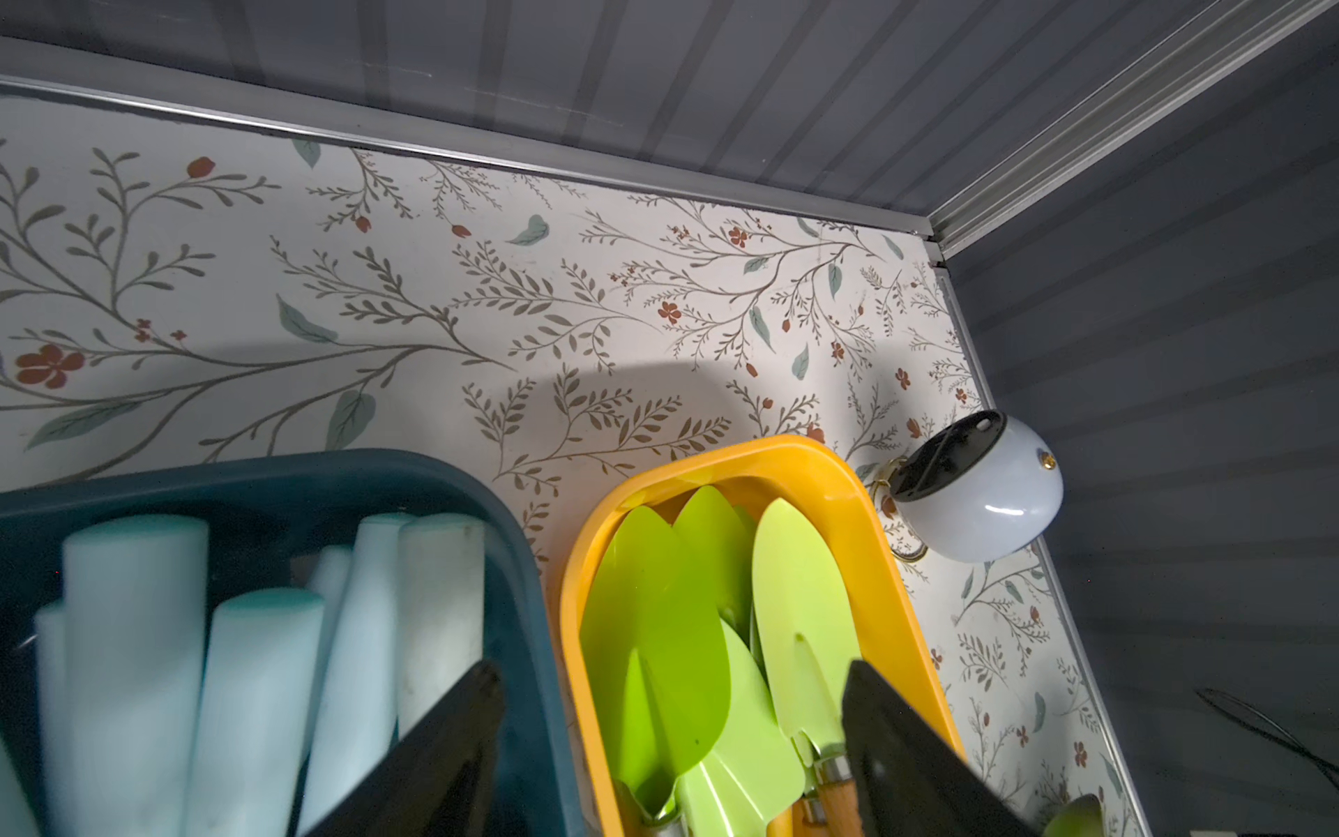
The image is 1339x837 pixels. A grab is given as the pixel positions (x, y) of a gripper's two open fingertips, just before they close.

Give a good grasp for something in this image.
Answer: [[964, 409], [1024, 564]]

